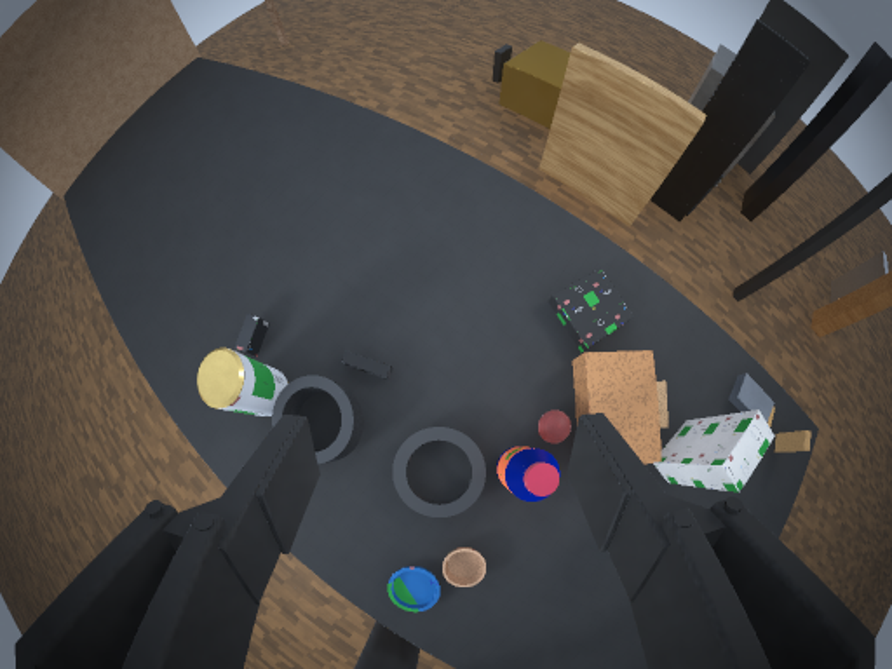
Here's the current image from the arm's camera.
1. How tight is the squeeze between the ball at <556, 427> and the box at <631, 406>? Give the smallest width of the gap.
approximately 15 mm
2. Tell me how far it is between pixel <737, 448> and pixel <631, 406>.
approximately 140 mm
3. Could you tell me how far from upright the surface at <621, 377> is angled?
approximately 90 degrees
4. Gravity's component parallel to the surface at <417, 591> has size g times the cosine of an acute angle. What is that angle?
approximately 90 degrees
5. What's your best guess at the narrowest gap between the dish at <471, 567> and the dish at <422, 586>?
approximately 12 mm
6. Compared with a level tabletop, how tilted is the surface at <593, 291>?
approximately 0 degrees
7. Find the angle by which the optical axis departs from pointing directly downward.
approximately 16 degrees
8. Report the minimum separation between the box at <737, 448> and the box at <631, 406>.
approximately 14 mm
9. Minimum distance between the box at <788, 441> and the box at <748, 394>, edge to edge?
approximately 50 mm
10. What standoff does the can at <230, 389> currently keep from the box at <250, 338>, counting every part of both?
approximately 21 mm
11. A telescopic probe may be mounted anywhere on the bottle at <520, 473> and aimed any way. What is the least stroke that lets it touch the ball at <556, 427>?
approximately 17 mm
